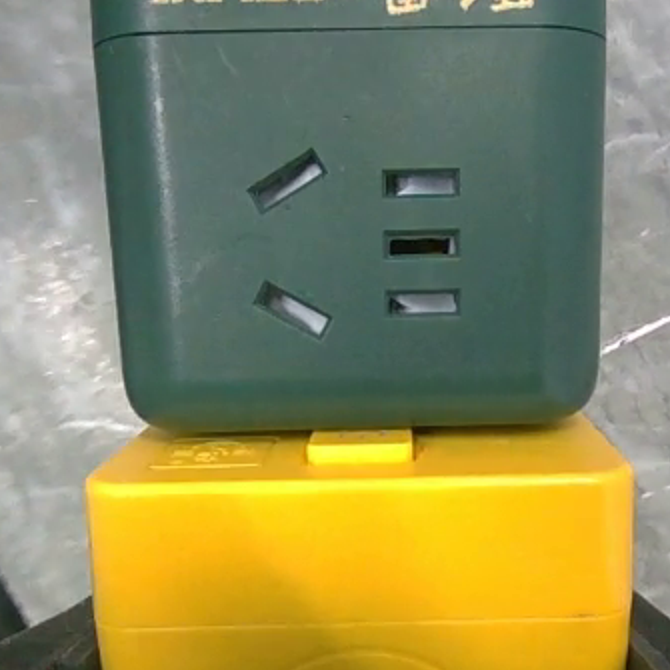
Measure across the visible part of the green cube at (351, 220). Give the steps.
True size: about 5.4 cm
Opposite edges: (112, 242), (600, 199)
Size in pixels = sqrt((600 - 112)^2 + (242 - 199)^2) = 490 px
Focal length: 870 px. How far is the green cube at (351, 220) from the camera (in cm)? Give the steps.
Distance from the camera = focal length * true size / size in pixels = 870 * 5.4 / 490 = 9.6 cm
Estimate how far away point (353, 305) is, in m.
0.095
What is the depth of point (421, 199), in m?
0.093
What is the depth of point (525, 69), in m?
0.091
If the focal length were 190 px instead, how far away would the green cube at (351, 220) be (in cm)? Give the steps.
Distance from the camera = focal length * true size / size in pixels = 190 * 5.4 / 490 = 2.1 cm
